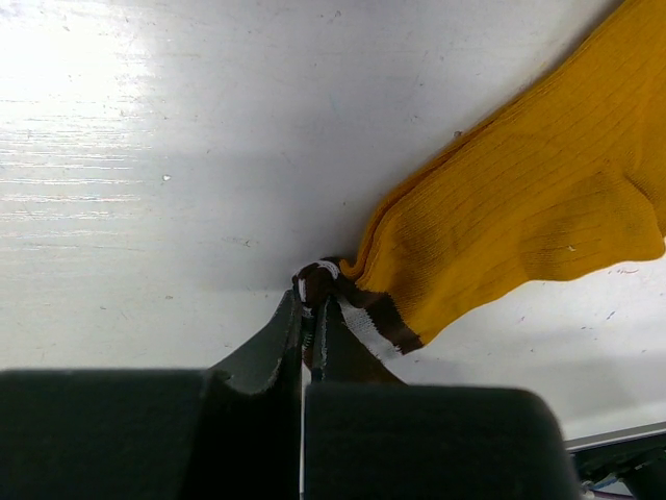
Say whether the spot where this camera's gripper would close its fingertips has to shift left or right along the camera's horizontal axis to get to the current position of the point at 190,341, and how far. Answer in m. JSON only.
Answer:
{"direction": "left", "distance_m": 0.050}

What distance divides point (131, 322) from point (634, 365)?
0.321 meters

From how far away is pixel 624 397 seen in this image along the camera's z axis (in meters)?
0.324

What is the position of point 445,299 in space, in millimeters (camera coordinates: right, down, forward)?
(47, 19, 167)

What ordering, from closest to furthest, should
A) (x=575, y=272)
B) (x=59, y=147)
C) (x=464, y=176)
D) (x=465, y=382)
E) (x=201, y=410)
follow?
(x=201, y=410), (x=59, y=147), (x=464, y=176), (x=575, y=272), (x=465, y=382)

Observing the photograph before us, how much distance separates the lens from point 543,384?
10.62 inches

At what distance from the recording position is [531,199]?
0.141 metres

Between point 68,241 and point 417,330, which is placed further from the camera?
point 417,330

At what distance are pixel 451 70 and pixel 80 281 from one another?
130mm

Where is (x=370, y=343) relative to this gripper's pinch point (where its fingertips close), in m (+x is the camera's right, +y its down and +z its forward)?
(0.023, 0.021, 0.025)

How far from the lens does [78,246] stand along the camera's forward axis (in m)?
0.121

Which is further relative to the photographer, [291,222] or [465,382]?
[465,382]

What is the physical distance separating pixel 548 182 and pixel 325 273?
3.26 inches

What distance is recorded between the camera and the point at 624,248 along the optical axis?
0.156 metres

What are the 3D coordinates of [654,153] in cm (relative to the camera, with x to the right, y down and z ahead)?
(11.2, -3.4, 14.0)

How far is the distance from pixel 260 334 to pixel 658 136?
0.145m

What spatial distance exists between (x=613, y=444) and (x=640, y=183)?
36.0 cm

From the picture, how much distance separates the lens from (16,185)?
0.105 metres

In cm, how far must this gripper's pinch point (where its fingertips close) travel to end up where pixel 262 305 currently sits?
2.2

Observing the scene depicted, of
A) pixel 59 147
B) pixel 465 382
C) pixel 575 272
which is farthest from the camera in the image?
pixel 465 382

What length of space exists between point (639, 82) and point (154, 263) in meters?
0.160

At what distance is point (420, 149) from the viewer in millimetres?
126

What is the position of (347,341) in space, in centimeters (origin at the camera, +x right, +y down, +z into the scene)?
(0.4, 2.1, 9.7)

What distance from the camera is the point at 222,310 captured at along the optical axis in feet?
0.504

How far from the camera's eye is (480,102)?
12.0 centimetres

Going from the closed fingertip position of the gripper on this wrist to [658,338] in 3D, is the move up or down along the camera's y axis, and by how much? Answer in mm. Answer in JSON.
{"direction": "down", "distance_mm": 38}

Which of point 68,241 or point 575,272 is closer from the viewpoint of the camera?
point 68,241
